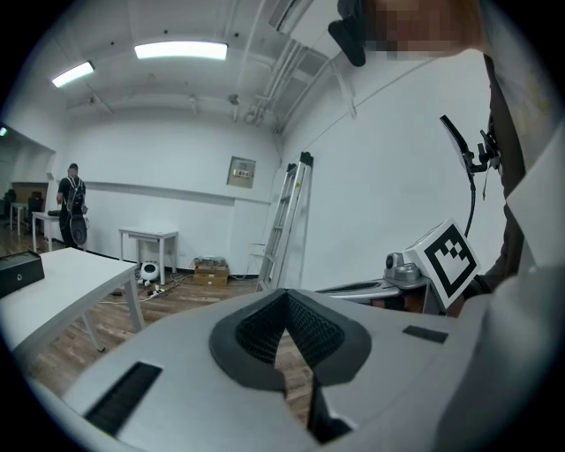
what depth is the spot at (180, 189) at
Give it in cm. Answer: 191 cm.
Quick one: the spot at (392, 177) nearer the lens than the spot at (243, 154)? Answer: Yes.
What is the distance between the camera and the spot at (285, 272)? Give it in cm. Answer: 133 cm.
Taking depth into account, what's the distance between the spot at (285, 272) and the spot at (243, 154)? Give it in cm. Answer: 220 cm.
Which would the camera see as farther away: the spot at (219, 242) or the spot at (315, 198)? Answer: The spot at (219, 242).
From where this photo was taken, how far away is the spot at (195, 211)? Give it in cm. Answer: 209 cm.
